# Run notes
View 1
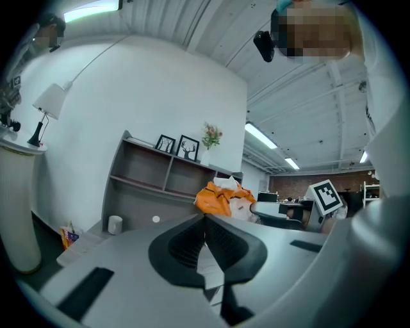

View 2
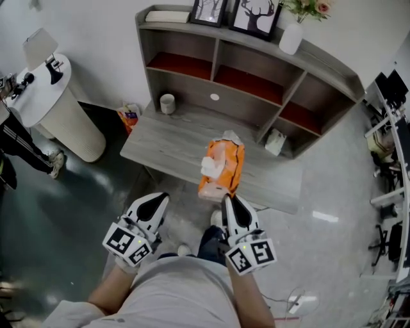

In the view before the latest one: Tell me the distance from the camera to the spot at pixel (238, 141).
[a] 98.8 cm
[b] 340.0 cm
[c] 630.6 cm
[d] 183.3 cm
[a]

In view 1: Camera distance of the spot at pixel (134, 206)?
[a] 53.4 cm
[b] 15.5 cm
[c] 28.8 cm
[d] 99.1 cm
[a]

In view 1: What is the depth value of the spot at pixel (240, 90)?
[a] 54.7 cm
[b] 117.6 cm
[b]

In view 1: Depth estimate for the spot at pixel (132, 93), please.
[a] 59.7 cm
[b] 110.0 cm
[a]

